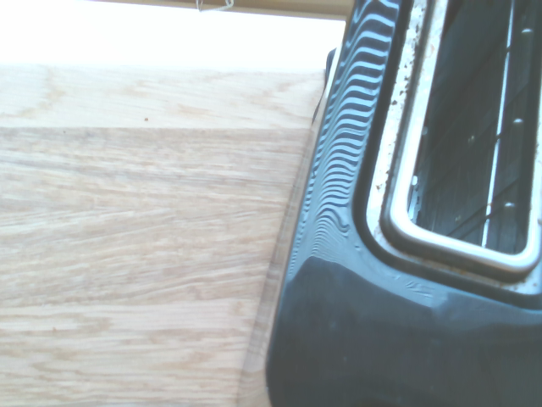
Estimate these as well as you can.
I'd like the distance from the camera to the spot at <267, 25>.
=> approx. 0.334 m
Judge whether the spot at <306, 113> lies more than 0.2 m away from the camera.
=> yes
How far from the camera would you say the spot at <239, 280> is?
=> approx. 0.267 m
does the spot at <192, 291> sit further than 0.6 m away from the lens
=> no
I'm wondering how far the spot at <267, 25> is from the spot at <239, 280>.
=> approx. 0.169 m
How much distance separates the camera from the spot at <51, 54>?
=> approx. 0.308 m
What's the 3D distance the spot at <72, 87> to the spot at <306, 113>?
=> approx. 0.137 m
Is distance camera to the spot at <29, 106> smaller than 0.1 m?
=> no
